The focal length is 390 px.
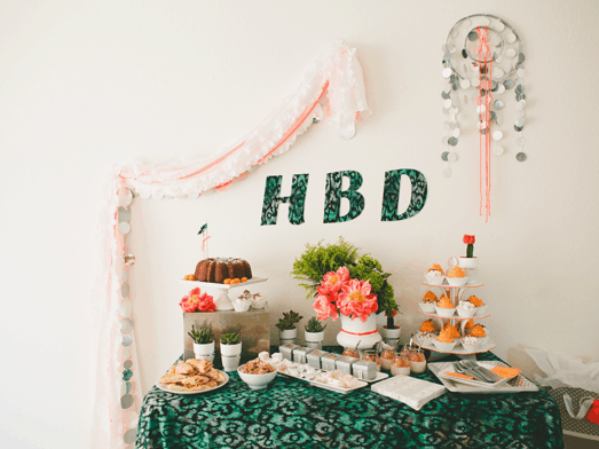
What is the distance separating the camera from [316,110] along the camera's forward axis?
192 cm

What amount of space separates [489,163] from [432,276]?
668mm

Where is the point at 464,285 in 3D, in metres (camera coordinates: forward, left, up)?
(1.64, -0.68, -0.25)

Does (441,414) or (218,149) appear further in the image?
(218,149)

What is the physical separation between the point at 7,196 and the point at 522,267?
106 inches

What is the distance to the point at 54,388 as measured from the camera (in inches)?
81.6

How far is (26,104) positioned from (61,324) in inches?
47.8

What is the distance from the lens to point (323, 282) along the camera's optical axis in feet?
5.37

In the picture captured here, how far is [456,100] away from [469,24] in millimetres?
369

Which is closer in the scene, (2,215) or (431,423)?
(431,423)

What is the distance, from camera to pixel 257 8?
6.61 feet

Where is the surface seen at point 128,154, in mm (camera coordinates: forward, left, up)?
(2046, 909, 375)

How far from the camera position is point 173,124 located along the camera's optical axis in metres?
2.03

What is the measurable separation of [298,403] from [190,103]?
154 centimetres

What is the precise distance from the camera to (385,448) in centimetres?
123

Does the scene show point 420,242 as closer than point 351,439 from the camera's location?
No

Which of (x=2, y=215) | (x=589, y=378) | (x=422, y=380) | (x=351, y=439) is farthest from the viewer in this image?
(x=2, y=215)

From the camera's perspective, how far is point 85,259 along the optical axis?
2048 mm

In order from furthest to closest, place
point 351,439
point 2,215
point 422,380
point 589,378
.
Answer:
point 2,215, point 589,378, point 422,380, point 351,439

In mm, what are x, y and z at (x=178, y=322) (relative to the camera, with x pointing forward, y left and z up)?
(2026, 637, -513)

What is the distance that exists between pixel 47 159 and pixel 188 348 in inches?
52.3

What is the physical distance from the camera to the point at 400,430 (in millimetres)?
1248

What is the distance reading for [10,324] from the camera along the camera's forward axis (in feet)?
6.83
